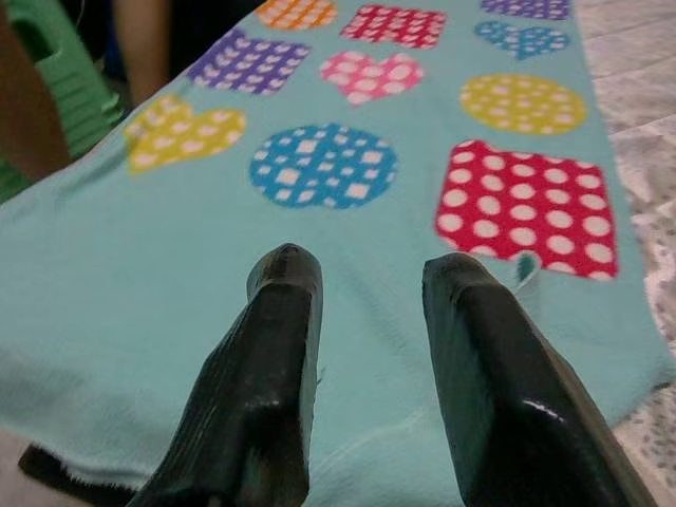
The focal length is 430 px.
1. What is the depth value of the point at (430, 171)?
About 15.2 inches.
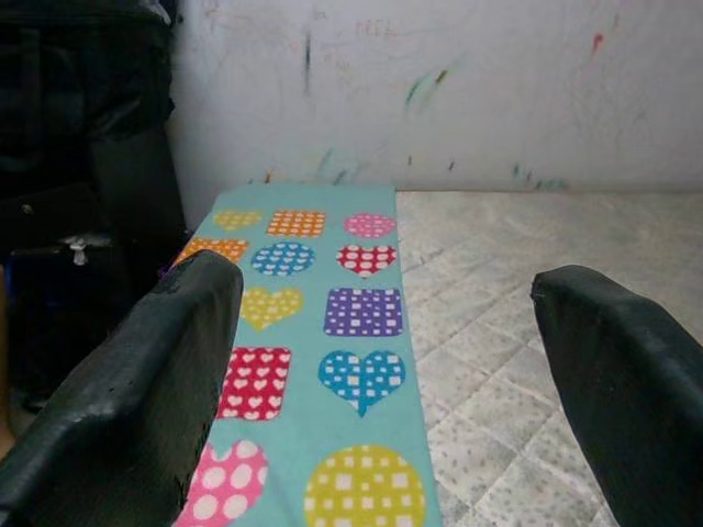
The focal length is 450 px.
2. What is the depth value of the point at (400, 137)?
About 47.7 inches.
